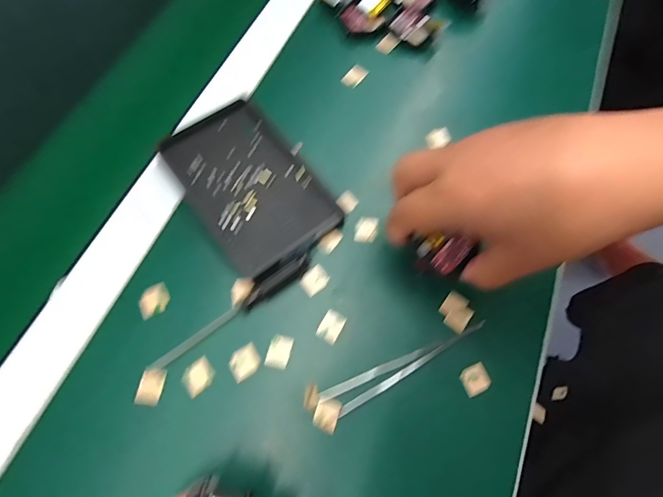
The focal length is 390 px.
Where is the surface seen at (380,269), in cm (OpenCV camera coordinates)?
(3.8, 1.7, 30.1)

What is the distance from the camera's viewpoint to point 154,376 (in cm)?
25.9

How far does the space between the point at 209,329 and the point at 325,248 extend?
103 millimetres

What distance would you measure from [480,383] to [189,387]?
0.199 metres

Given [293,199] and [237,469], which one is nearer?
[237,469]

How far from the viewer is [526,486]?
374 mm

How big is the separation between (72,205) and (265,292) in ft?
0.886

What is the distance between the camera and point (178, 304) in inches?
11.52

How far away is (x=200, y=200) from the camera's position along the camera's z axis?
0.973ft

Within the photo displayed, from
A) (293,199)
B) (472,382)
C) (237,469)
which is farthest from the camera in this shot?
(293,199)

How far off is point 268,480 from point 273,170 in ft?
0.722

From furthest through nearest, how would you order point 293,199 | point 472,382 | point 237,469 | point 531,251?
point 293,199 → point 472,382 → point 237,469 → point 531,251

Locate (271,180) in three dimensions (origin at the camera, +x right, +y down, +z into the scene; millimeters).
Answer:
(-47, -54, 306)

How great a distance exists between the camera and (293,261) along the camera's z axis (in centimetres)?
28.2

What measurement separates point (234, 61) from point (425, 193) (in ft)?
0.832

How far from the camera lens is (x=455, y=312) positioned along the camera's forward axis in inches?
11.27

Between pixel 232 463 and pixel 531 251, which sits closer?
pixel 531 251

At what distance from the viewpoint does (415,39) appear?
1.231 feet

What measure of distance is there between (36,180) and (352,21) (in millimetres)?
348

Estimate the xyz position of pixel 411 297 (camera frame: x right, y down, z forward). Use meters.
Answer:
(0.062, 0.038, 0.296)

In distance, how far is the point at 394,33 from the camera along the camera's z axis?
384mm

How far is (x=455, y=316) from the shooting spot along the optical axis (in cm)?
28.5
